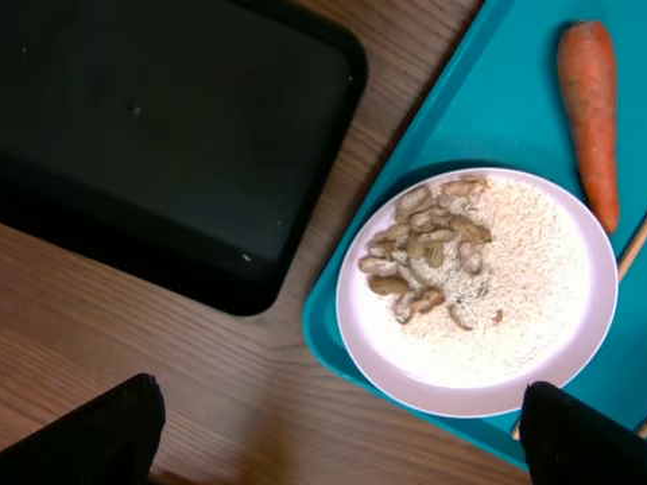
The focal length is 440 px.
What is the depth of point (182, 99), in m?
0.28
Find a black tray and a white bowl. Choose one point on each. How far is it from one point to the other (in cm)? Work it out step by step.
Black tray: at (131, 121), depth ≈ 28.5 cm
White bowl: at (452, 402), depth ≈ 32.7 cm
Offset in the image plane ≈ 29.6 cm
Depth offset = 32.7 - 28.5 = 4.2 cm
Straight-line distance = sqrt(offset in the image plane^2 + depth offset^2) = sqrt(29.6^2 + 4.2^2) = 29.9 cm
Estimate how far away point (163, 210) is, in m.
0.30
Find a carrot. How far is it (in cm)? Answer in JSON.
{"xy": [587, 51], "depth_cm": 23.6}
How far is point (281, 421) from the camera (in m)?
0.36
